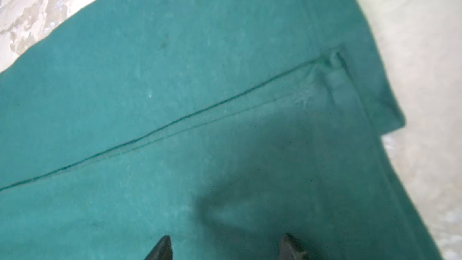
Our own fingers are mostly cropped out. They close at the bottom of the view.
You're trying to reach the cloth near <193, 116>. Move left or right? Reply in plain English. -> To bring the tool in line with the cloth near <193, 116>, nudge it left.
